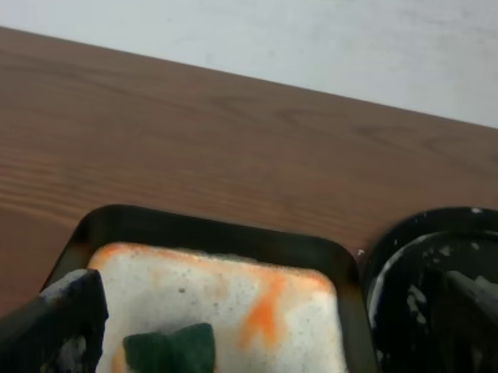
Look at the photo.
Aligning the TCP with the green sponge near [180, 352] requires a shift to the left.
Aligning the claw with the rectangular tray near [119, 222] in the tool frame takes 10.7 centimetres to the left and 10.3 centimetres down.
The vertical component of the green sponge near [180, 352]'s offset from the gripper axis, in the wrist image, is 11.9 centimetres down.
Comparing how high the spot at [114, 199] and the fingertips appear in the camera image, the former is higher.
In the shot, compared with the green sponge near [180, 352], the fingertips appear higher.
